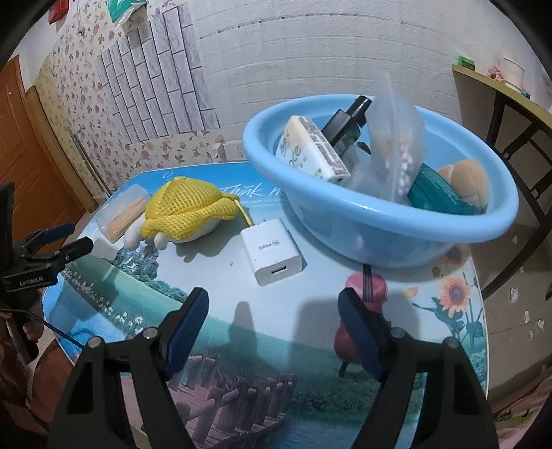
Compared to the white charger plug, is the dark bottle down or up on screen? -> up
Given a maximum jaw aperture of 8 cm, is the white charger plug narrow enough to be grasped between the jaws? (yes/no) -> yes
